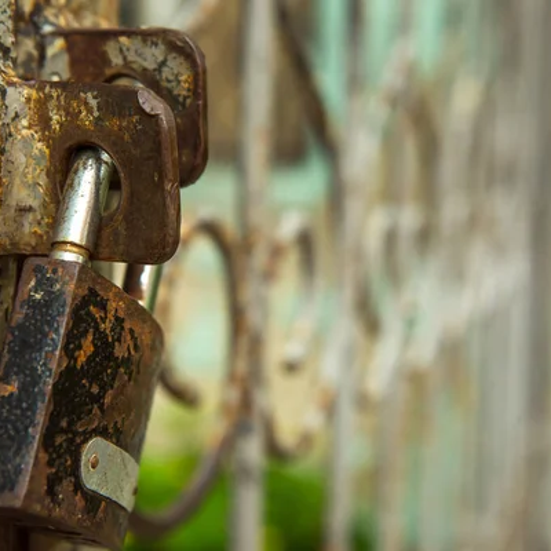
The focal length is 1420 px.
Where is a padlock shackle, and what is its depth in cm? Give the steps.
Location: (81, 205)
Endpoints: (68, 259), (97, 148)
Apparent size = √((97 − 68)² + (259 − 148)²) = 115 px
Physical size ≈ 2.5 cm
Depth = focal length × physical size / apparent size = 1420 × 2.5 / 115 = 30.9 cm
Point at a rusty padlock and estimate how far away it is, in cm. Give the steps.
Location: (70, 385)
Endpoints: (57, 531), (92, 148)
Apparent size = √((92 − 57)² + (531 − 148)²) = 385 px
Physical size ≈ 7.9 cm
Depth = focal length × physical size / apparent size = 1420 × 7.9 / 385 = 29.1 cm
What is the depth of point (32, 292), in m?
0.290
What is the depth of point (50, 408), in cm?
28.5
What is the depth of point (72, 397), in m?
0.290
